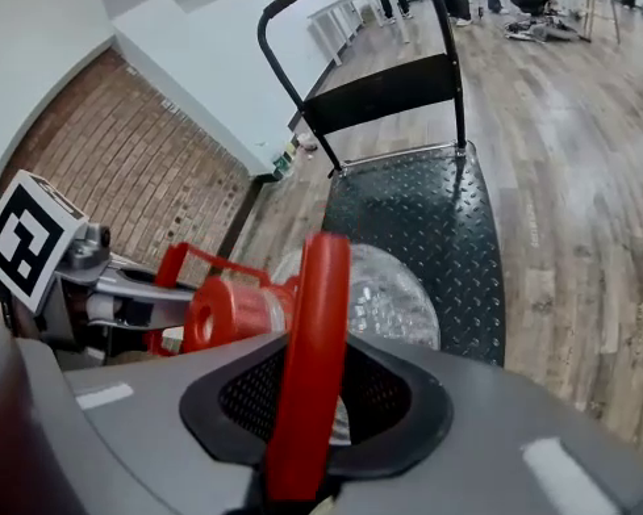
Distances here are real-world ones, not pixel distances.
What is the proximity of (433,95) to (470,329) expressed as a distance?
2.066 ft

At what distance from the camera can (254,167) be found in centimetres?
126.8

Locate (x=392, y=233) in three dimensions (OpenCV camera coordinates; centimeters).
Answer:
(22.6, -7.5, 60.5)

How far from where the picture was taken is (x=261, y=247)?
3.842ft

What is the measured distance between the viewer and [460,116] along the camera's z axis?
1.395ft

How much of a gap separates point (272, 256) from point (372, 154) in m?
0.806

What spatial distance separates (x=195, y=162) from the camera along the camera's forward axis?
3.301 feet

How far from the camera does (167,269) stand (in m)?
0.147

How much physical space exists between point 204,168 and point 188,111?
1.231 feet

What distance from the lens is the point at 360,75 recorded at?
1.449 metres

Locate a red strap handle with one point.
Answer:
(308, 355)

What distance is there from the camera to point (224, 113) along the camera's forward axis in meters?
0.907

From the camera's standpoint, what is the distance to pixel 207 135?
1022 mm

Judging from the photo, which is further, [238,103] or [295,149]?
[295,149]

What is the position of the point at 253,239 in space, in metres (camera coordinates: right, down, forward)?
(-0.446, -0.111, 1.242)

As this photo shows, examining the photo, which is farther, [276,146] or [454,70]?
[276,146]

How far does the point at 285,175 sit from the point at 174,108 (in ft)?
2.813

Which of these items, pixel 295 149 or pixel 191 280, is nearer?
pixel 191 280
